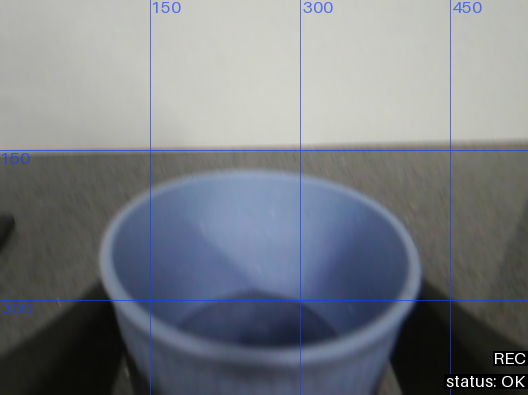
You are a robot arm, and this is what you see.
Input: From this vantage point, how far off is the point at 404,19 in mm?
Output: 363 mm
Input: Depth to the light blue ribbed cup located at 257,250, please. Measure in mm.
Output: 129 mm
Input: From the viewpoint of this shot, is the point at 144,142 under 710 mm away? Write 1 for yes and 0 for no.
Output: 1
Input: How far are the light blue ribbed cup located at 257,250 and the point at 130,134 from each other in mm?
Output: 283 mm
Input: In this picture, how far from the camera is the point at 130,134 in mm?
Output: 378 mm
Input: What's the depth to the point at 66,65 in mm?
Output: 339 mm
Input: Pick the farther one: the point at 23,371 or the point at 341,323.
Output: the point at 341,323
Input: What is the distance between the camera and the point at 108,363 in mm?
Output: 99 mm
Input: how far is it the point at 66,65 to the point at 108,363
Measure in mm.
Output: 303 mm
